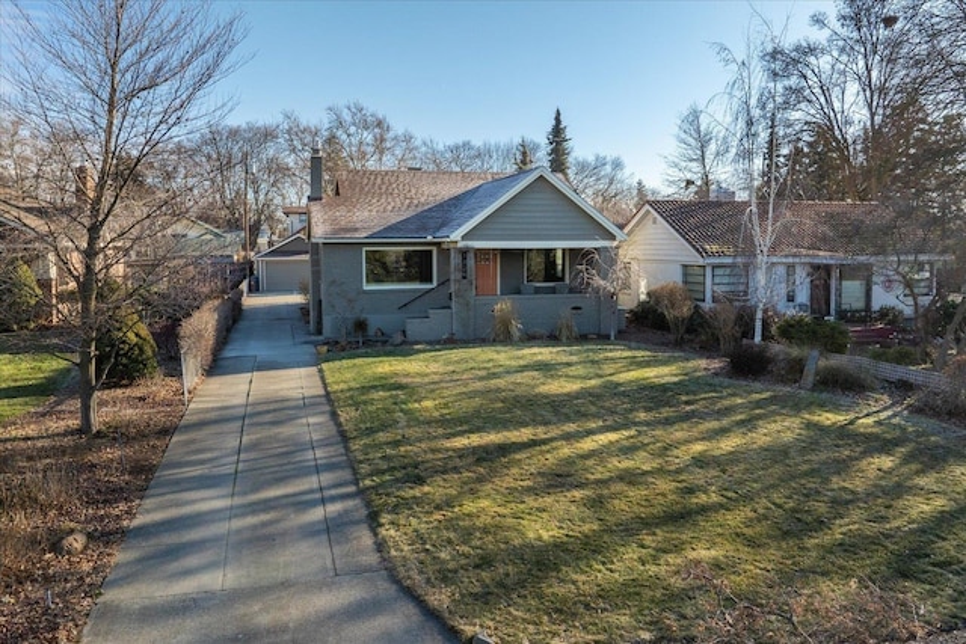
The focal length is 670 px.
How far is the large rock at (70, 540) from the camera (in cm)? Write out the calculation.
Edge pixels: (57, 542), (88, 542)
Actual size ≈ 25.6 cm
Size in the image = 88 - 57 = 31 px
Distance = focal length · actual size / size in the image = 670 · 25.6 / 31 = 553.3 cm
